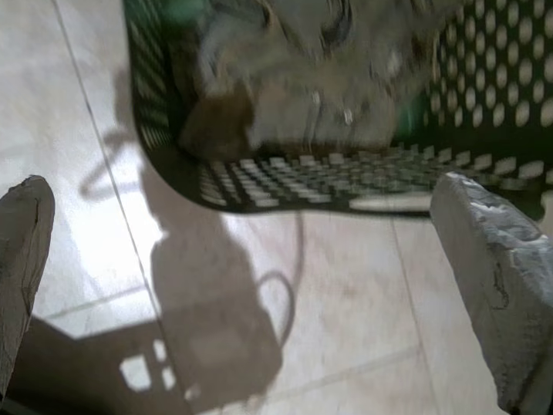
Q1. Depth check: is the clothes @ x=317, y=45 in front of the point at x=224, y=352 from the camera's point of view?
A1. Yes

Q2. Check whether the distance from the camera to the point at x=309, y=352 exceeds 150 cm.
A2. No

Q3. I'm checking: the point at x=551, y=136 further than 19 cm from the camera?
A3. Yes

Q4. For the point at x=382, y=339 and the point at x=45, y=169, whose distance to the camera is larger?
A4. The point at x=382, y=339

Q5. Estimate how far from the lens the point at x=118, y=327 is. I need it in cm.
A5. Roughly 61.7 cm

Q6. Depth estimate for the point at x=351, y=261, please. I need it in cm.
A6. Roughly 68.3 cm

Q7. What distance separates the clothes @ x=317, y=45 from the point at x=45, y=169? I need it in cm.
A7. Roughly 34.5 cm

